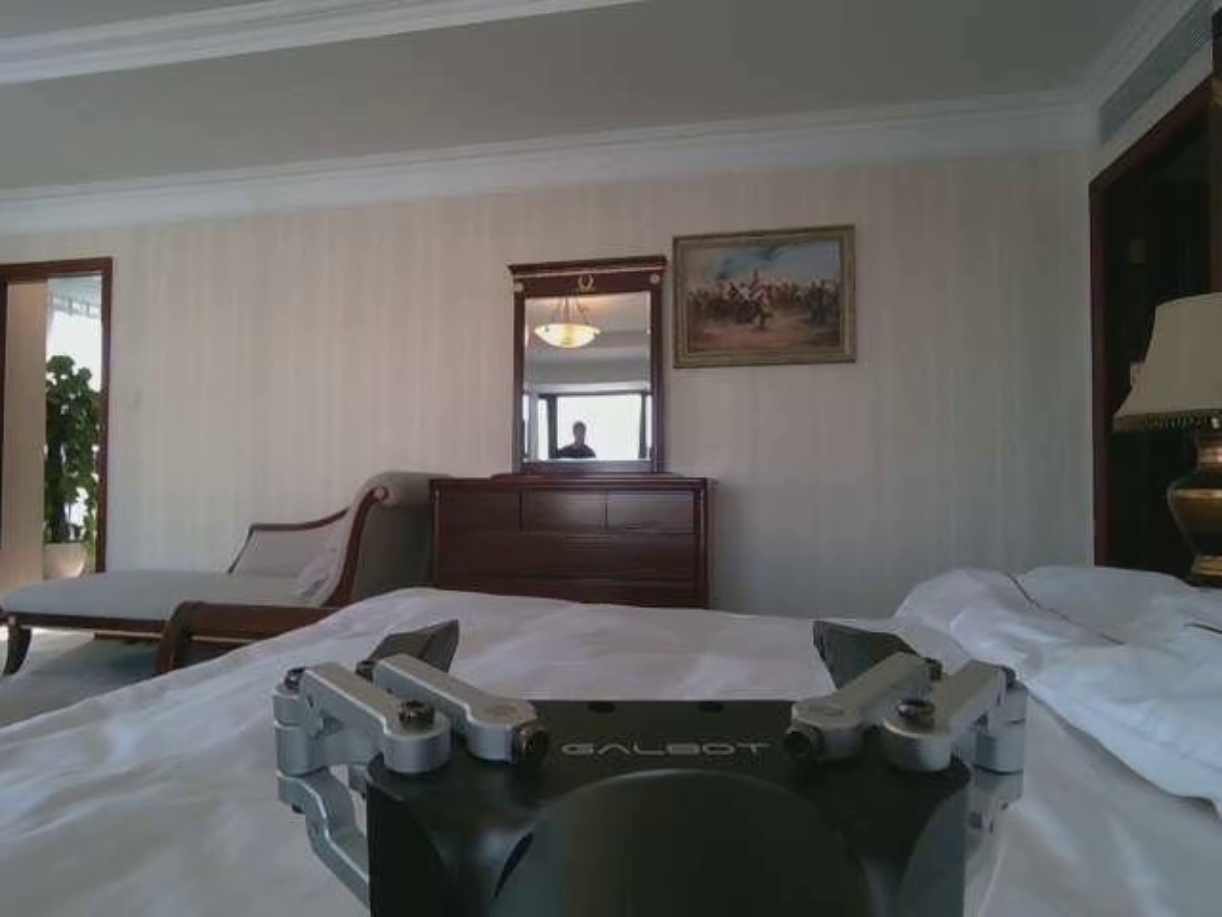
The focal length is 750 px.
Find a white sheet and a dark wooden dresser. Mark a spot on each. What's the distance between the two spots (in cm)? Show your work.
White sheet: pixel (138, 791), depth ~ 54.8 cm
Dark wooden dresser: pixel (621, 539), depth ~ 294.8 cm
Offset across the image ~ 42.2 cm
Depth offset = 294.8 - 54.8 = 240.0 cm
Distance = sqrt(offset across the image**2 + depth offset**2) = sqrt(42.2**2 + 240.0**2) = 243.7 cm
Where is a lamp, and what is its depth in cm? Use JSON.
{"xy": [1177, 392], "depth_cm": 179.2}
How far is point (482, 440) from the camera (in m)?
3.580
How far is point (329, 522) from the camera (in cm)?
367.8
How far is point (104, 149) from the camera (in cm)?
357.0
